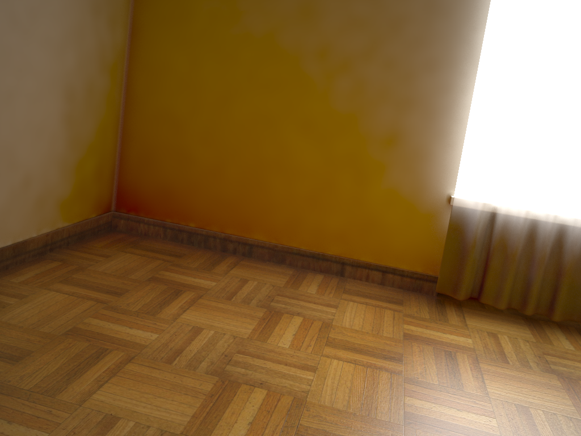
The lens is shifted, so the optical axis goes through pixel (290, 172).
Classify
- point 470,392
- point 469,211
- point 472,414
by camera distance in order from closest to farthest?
point 472,414 → point 470,392 → point 469,211

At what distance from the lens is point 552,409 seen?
1.51 metres

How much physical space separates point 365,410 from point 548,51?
1.57 metres

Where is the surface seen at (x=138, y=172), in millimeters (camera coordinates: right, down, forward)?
(-790, -3, 2600)

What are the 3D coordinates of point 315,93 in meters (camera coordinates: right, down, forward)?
(0.12, -0.37, 2.36)

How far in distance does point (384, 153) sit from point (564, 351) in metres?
1.06

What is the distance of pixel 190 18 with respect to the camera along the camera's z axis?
2.45m

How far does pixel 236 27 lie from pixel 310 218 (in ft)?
3.24

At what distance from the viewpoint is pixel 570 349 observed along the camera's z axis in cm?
195

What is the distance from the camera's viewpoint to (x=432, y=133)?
2259mm

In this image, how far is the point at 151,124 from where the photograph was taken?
255 cm

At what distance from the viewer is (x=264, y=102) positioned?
2.41 m

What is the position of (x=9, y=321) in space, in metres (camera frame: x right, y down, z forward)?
(-0.88, 0.47, 1.58)

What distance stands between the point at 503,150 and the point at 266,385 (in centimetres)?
139

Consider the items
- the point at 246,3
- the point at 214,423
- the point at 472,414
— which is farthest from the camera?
the point at 246,3

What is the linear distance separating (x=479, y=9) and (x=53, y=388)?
209cm

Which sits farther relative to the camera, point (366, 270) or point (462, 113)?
point (366, 270)

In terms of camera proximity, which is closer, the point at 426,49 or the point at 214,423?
the point at 214,423

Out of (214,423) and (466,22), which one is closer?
(214,423)

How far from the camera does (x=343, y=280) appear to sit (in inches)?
93.6

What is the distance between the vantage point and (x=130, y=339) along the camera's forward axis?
1.57m

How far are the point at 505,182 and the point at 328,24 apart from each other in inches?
41.5

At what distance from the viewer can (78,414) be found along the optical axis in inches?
47.0
